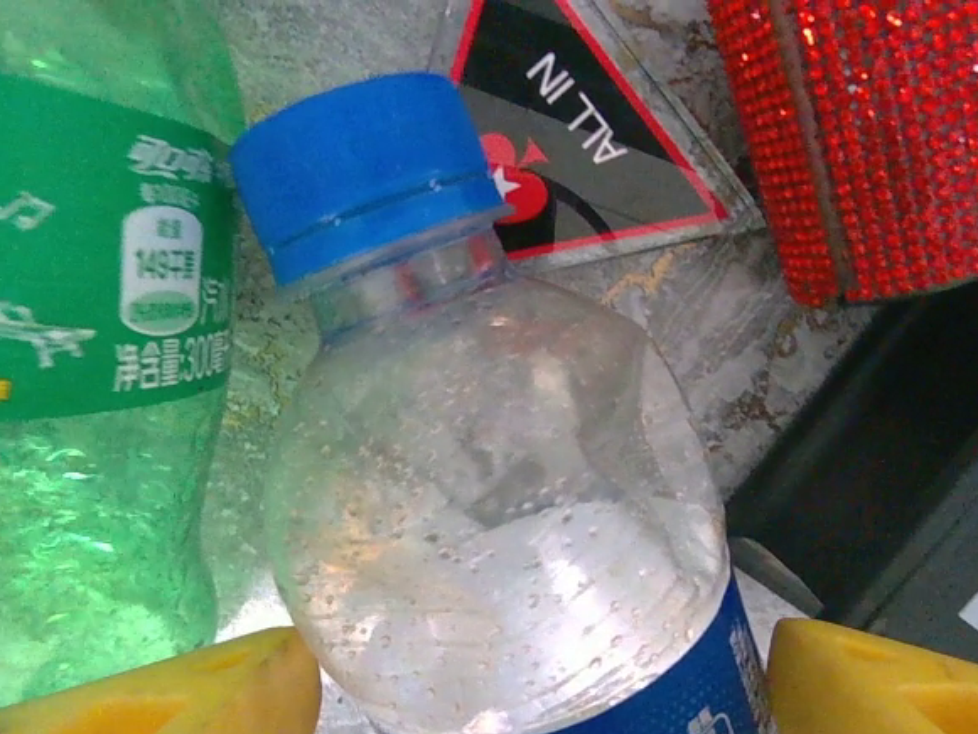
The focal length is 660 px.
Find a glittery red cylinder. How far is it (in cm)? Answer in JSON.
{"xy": [899, 134], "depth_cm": 8.4}
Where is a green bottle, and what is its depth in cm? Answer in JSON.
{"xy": [75, 577], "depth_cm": 12.2}
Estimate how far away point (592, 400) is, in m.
0.07
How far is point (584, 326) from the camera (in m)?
0.08
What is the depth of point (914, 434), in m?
0.10
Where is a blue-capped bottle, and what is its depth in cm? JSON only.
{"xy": [494, 507], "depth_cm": 7.1}
